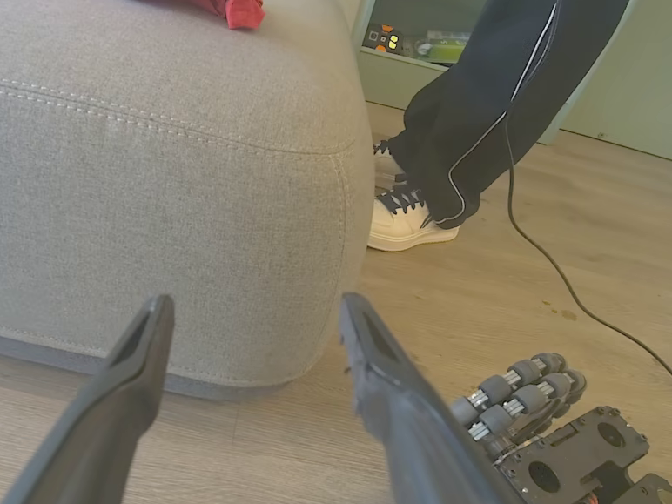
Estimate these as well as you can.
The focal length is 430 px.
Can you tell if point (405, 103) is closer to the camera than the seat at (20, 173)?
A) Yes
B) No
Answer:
B
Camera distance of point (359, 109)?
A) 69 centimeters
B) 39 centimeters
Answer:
B
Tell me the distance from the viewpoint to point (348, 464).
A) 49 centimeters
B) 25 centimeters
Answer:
A
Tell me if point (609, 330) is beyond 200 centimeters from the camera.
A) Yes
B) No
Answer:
B
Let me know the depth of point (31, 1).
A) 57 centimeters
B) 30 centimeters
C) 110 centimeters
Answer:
B
